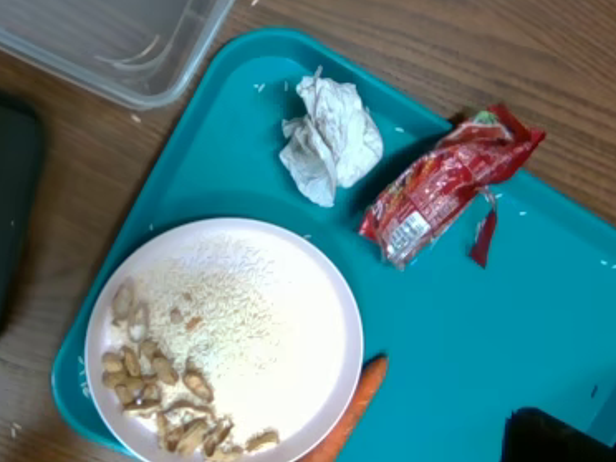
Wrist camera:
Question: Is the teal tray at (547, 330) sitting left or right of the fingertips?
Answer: right

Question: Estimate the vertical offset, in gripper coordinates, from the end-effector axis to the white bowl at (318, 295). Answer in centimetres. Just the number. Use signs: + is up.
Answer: -12.6

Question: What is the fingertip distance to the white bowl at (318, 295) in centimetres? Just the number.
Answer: 27.9

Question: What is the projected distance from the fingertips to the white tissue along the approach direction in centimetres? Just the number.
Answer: 24.5

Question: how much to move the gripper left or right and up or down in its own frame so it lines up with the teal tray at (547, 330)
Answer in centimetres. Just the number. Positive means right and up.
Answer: 22.9, -17.1

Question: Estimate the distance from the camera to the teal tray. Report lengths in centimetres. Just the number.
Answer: 40.9

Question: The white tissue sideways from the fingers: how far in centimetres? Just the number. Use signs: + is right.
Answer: 5.2

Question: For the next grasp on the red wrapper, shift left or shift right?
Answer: right

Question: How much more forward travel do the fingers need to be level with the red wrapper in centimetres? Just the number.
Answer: 26.6

